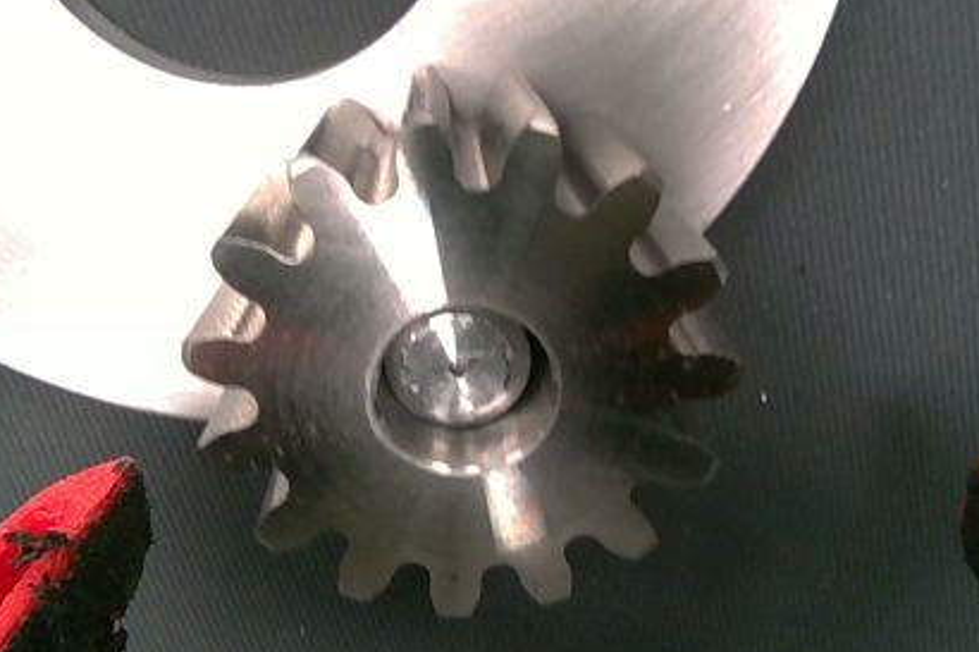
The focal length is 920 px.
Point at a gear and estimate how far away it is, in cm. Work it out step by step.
Position in the image: (457, 330)
Edges: (257, 194), (632, 494)
Span in the image = √((632 − 257)² + (494 − 194)²) = 480 px
Physical span ≈ 4.6 cm
Distance = focal length × physical span ÷ span in the image = 920 × 4.6 ÷ 480 = 8.8 cm
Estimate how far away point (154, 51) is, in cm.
10.9
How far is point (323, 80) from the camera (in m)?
0.105
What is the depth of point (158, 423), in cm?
12.7
